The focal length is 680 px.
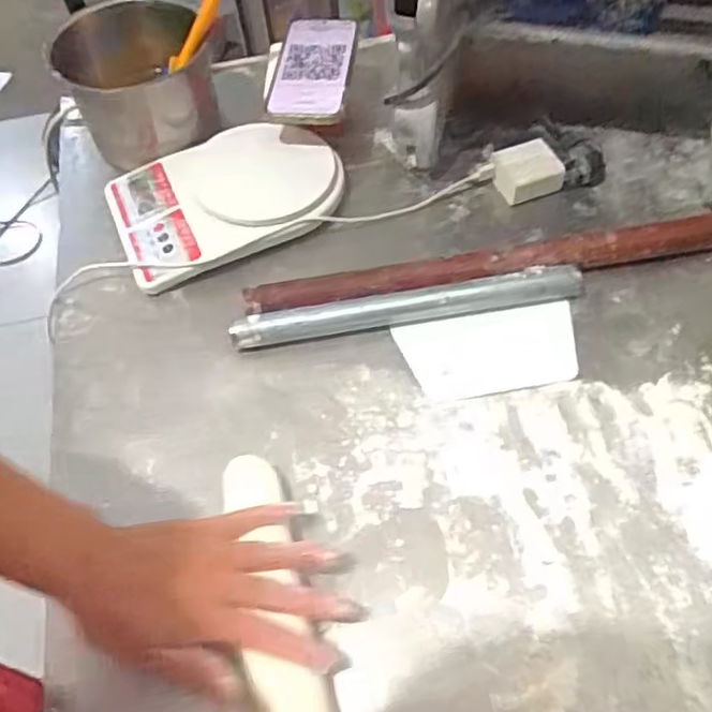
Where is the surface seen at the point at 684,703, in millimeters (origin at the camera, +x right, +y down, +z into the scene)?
(197, 209, 407)

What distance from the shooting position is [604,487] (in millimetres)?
490

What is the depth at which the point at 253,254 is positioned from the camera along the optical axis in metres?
0.622

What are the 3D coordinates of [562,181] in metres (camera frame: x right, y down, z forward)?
(0.197, -0.167, 0.648)

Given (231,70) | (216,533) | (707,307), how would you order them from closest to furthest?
(216,533)
(707,307)
(231,70)

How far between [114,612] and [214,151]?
1.503 feet

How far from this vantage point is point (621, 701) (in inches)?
16.11

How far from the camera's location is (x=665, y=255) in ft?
1.964

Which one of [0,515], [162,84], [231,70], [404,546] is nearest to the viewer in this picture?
[0,515]

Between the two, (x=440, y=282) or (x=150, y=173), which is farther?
(x=150, y=173)

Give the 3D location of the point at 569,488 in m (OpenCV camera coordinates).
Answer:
(0.155, 0.096, 0.490)

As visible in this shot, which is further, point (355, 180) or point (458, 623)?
point (355, 180)

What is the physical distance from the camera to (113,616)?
389mm

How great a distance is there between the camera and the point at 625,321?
568 mm

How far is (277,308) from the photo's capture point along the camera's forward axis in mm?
568

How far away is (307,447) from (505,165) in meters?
0.330

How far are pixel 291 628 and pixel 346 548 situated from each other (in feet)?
0.260

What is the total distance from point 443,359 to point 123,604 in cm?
30.0

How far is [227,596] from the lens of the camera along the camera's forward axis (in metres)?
0.409

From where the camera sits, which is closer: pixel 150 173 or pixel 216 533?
pixel 216 533

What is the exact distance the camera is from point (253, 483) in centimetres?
50.8

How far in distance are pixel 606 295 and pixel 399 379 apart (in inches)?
7.74

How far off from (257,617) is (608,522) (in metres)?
0.248
